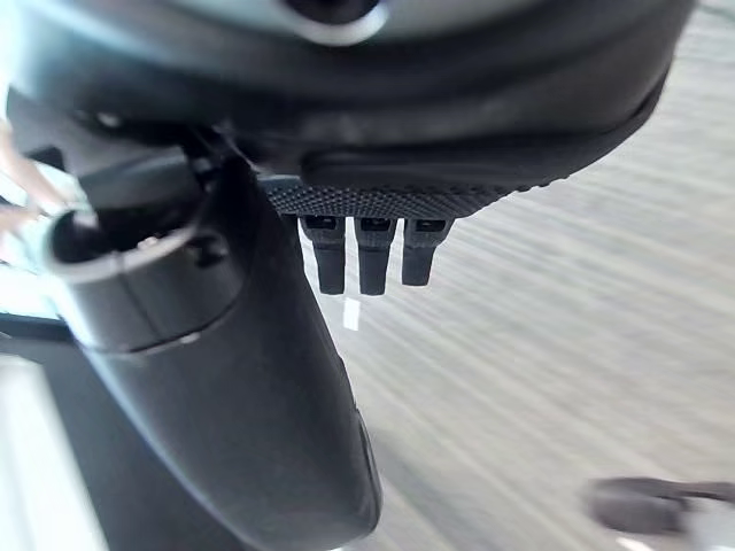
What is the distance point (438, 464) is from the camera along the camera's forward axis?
0.674 m

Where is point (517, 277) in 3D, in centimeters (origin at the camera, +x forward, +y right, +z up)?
(54.2, 23.5, 1.8)

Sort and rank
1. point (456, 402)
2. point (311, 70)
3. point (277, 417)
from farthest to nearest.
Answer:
1. point (456, 402)
2. point (277, 417)
3. point (311, 70)

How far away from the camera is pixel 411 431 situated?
706mm

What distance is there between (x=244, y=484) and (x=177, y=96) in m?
0.067

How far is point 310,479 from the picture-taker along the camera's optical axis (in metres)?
0.072

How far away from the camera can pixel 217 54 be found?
0.040 m

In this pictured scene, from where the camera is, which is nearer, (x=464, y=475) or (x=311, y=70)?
(x=311, y=70)

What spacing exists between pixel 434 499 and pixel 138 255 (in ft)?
2.591

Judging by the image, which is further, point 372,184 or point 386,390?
point 386,390

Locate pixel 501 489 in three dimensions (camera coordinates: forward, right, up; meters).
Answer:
(0.603, 0.233, -0.349)

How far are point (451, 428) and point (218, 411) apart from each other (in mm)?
662

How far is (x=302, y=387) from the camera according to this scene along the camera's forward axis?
65 millimetres

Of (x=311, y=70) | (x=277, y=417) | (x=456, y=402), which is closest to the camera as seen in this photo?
(x=311, y=70)

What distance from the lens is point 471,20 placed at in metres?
0.039

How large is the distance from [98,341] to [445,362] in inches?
24.81

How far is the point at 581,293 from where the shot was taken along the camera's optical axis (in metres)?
0.495

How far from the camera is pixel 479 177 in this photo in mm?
61

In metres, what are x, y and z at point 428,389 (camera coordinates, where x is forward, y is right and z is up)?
(0.668, 0.119, -0.195)

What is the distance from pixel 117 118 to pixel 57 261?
0.020 meters

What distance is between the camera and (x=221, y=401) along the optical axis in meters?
0.058

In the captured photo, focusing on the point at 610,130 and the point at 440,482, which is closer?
the point at 610,130
